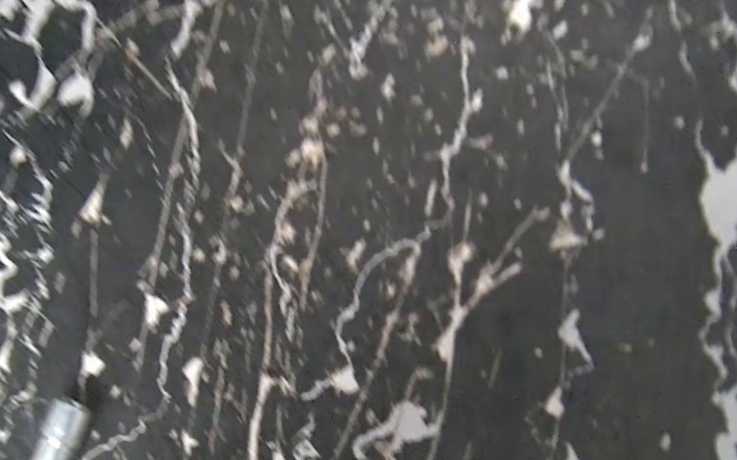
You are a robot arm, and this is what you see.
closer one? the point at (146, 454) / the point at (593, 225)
point at (146, 454)

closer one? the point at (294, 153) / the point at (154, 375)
point at (154, 375)

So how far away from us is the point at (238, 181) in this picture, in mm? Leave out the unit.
163

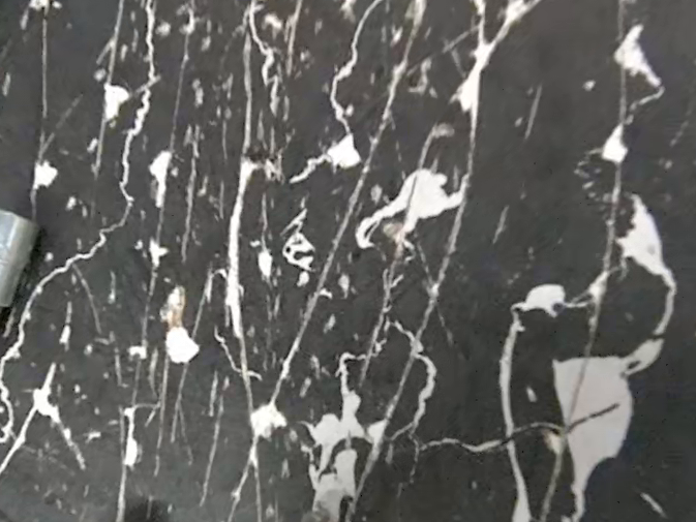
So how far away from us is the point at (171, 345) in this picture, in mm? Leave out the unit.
143

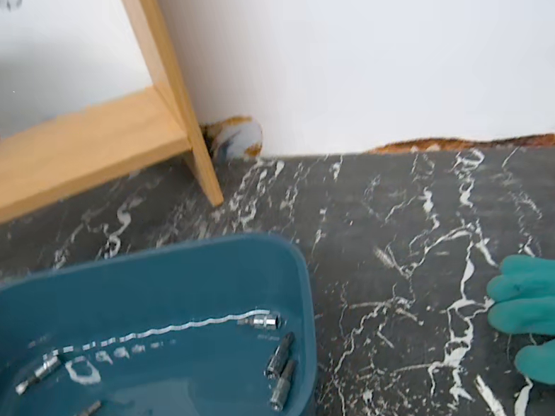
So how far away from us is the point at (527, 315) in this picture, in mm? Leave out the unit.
278

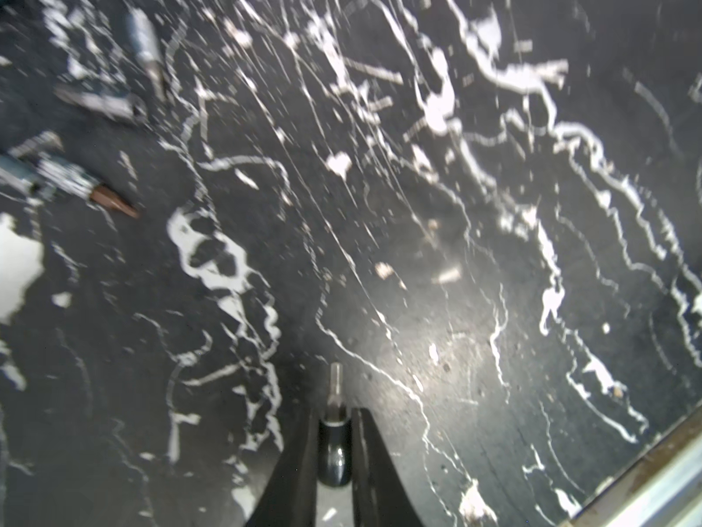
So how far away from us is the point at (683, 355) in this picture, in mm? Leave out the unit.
152

